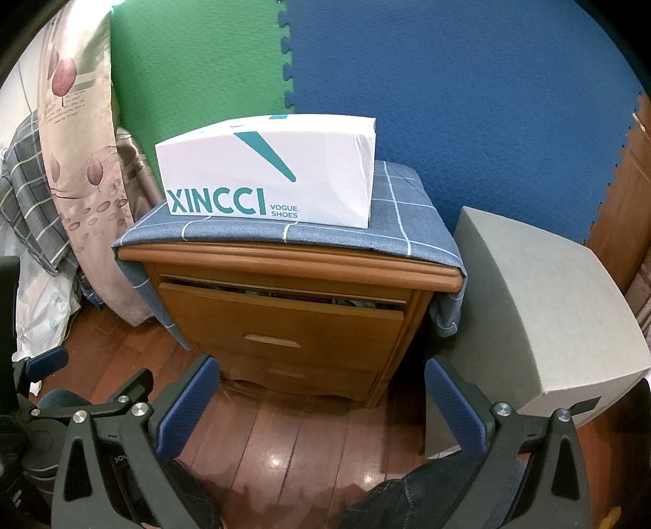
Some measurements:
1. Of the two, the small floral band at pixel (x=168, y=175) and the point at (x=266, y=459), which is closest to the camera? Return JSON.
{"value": null}
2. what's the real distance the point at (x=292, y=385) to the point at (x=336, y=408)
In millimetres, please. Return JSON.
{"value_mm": 141}
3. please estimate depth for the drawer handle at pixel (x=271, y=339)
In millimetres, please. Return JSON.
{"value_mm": 413}
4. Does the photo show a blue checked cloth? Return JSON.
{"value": true}
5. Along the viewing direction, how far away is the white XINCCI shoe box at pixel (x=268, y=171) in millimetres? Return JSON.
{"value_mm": 252}
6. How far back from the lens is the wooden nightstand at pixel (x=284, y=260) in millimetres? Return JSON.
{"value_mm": 260}
